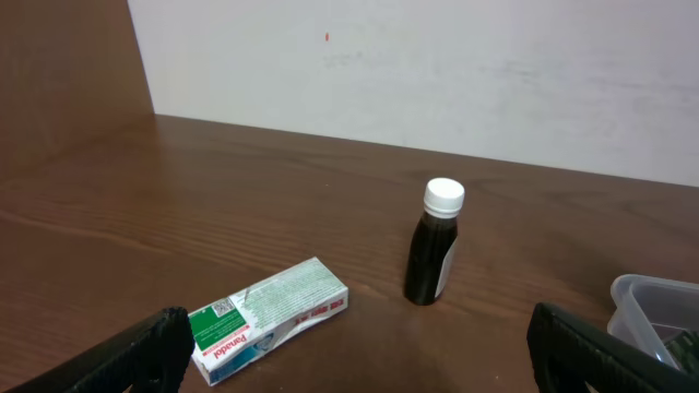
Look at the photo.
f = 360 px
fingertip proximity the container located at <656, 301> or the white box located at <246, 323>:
the white box
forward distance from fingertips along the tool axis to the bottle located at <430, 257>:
17.0cm
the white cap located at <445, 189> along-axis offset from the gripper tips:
17.7cm
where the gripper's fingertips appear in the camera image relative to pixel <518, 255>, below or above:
below
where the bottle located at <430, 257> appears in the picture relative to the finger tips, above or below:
above
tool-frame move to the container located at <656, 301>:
right: 18.8cm / down: 8.1cm / forward: 9.5cm
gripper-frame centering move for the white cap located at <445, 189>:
right: 7.2cm / down: 4.2cm
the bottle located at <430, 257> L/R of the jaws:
right
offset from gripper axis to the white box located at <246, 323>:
left: 7.6cm / down: 12.2cm
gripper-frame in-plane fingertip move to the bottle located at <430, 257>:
right: 6.5cm / down: 10.0cm
